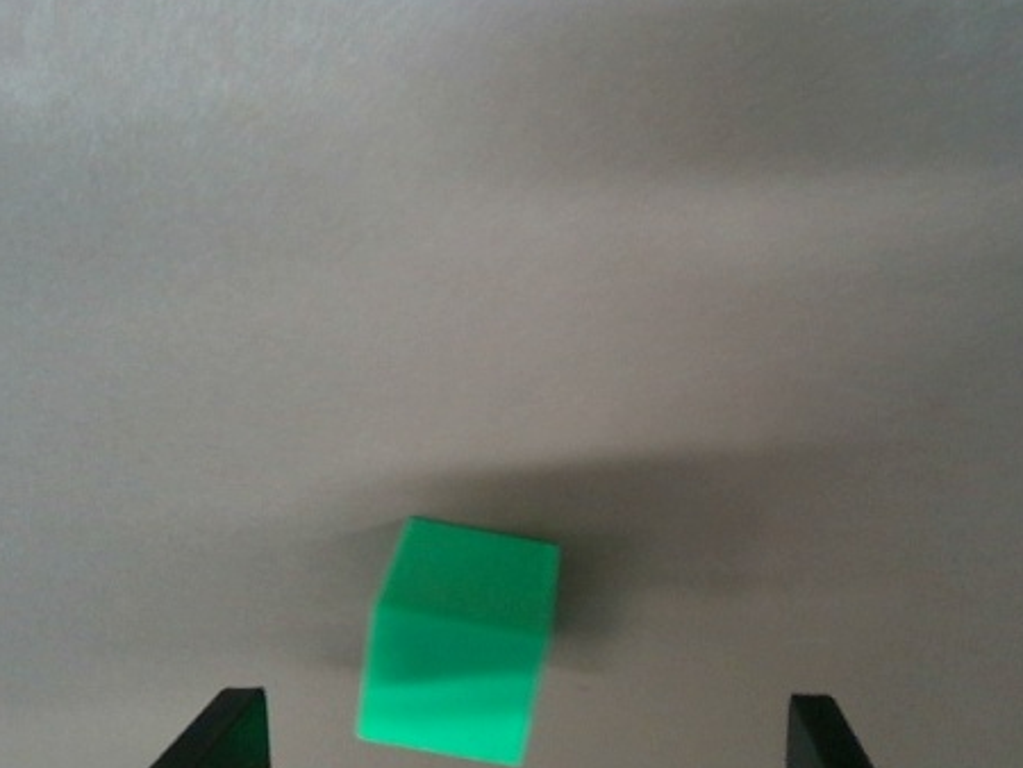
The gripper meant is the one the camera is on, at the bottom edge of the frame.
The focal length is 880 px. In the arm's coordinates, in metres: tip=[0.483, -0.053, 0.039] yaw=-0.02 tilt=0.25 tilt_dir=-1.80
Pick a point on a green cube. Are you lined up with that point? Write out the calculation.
Green cube: pixel (460, 641)
Spot straight below the gripper: (533, 720)
Error right in the picture ≈ -0.013 m
Error up in the picture ≈ 0.018 m
Picture right, in the arm's axes = (cos(yaw), sin(yaw)) = (cos(-0.02), sin(-0.02)) = (1.000, -0.020)
Picture up, in the arm's axes = (-sin(yaw), cos(yaw)) = (0.020, 1.000)
Move = error right * picture right + error up * picture up = -0.013 * (1.000, -0.020) + 0.018 * (0.020, 1.000) = (-0.013, 0.018) m
Goal = tip + move = (0.483, -0.053) + (-0.013, 0.018) = (0.470, -0.035) m
Length of the move = sqrt((-0.013)^2 + 0.018^2) = 0.022 m
Lined up (within 0.02 m)? 0.022 >= 0.02, so no
